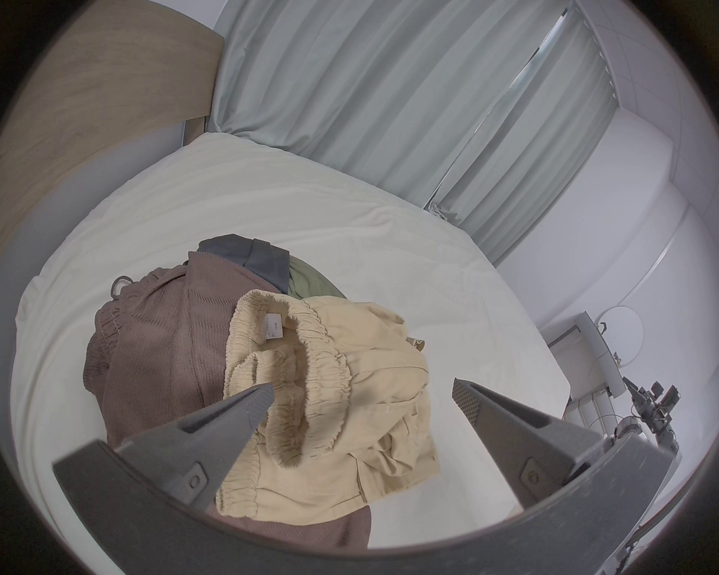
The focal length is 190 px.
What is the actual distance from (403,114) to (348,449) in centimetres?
128.0

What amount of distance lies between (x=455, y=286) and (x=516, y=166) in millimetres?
1374

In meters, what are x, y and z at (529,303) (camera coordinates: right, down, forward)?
(1.858, 0.165, 1.683)

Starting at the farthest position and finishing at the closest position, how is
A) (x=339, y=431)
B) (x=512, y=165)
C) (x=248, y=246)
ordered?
(x=512, y=165), (x=248, y=246), (x=339, y=431)

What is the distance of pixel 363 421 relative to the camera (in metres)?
0.125

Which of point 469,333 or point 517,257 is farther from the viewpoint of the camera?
point 517,257

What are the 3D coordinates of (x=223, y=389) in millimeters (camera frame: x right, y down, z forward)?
(-116, 87, 133)

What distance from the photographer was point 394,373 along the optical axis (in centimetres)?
13.9

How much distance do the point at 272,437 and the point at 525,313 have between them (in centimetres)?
139.8

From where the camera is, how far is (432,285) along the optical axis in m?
0.566

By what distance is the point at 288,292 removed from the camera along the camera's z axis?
265 mm

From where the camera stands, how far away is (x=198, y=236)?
27.4 cm

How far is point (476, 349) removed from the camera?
0.460 meters

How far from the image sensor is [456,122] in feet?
2.799

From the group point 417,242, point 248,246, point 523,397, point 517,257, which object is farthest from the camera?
point 517,257

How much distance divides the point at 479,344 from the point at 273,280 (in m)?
0.536

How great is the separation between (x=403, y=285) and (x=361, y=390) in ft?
1.266

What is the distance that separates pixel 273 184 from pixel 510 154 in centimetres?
157.2

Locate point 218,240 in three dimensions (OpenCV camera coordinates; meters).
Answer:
(-0.207, -0.071, 0.245)

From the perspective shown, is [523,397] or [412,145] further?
[412,145]

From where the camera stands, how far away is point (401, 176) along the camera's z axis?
1123 mm

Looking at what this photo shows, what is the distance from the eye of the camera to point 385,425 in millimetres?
138

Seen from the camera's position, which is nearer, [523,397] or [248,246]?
[248,246]
